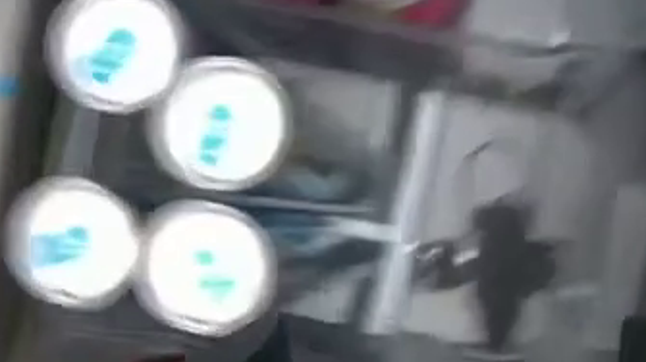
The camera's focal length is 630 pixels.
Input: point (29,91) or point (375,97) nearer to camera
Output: point (375,97)
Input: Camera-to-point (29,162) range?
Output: 17.0 in
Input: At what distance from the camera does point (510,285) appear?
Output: 13.2 in
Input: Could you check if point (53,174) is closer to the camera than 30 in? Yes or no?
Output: yes
